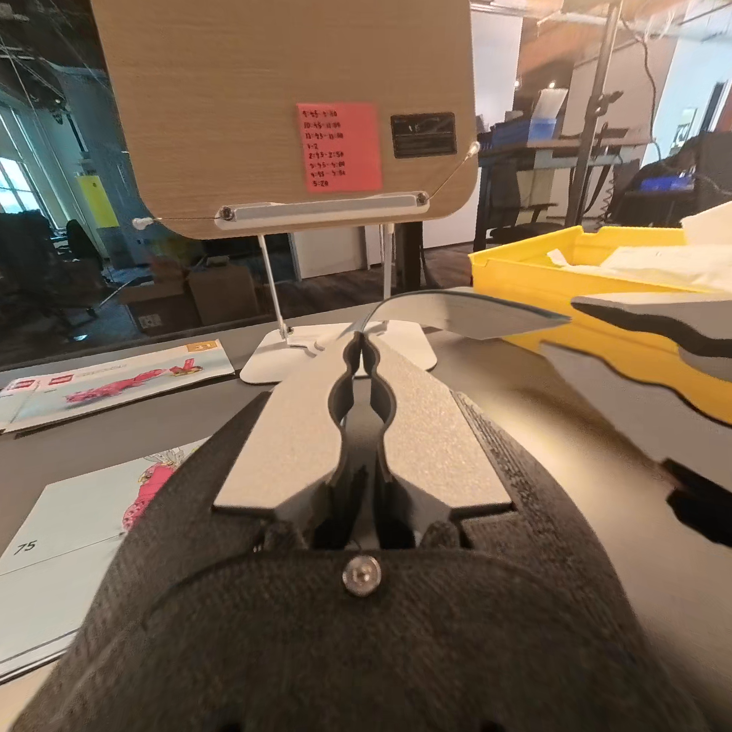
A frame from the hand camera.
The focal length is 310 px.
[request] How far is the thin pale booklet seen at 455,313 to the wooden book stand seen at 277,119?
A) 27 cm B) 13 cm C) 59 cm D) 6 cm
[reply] A
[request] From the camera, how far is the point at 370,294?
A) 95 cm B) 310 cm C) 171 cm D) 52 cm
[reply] B
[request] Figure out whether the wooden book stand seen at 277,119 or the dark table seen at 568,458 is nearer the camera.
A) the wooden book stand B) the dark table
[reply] B
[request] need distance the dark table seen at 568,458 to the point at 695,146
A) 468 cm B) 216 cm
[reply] B
